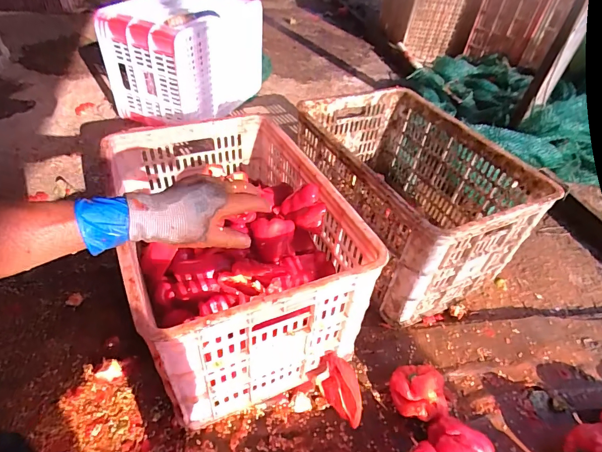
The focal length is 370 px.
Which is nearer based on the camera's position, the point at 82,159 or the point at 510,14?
the point at 82,159

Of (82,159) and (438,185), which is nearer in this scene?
(438,185)

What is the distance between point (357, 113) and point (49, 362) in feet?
2.928

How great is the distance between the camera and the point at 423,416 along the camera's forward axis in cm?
62.0

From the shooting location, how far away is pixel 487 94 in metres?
1.474

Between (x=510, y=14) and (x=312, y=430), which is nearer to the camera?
(x=312, y=430)

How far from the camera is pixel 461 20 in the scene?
1798 mm

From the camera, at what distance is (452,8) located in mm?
1779

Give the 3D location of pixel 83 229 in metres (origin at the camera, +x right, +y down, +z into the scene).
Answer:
(-0.213, 0.003, 0.358)

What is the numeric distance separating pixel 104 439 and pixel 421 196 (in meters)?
0.923

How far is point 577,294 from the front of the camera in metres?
0.914

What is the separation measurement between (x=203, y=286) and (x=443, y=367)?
495 mm

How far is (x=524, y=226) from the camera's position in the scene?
73.8 centimetres

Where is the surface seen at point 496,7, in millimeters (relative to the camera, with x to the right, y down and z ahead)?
(902, -1011, 1695)

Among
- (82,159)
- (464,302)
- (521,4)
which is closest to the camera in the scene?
(464,302)

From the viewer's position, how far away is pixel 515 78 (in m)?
1.527

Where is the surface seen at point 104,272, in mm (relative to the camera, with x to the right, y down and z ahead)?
(-447, 106, 837)

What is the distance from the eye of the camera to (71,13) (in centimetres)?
195.7

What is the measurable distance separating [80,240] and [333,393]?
1.608 ft

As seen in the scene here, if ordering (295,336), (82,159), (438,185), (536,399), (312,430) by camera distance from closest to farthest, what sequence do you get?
(295,336)
(312,430)
(536,399)
(438,185)
(82,159)

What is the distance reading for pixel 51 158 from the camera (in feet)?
3.563

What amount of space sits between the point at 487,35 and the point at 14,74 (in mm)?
2063

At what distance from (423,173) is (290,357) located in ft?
2.225
